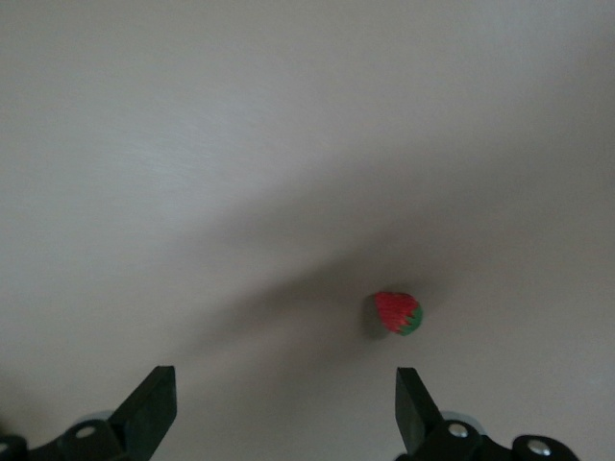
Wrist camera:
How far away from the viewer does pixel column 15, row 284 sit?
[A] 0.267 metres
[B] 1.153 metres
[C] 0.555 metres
A
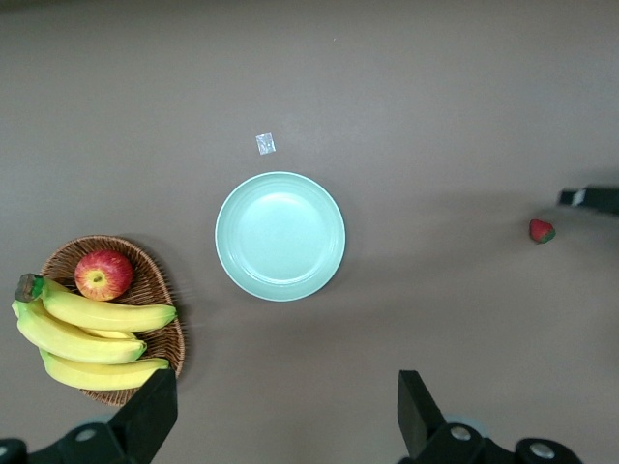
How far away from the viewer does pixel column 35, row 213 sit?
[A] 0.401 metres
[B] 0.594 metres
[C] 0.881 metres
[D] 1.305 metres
B
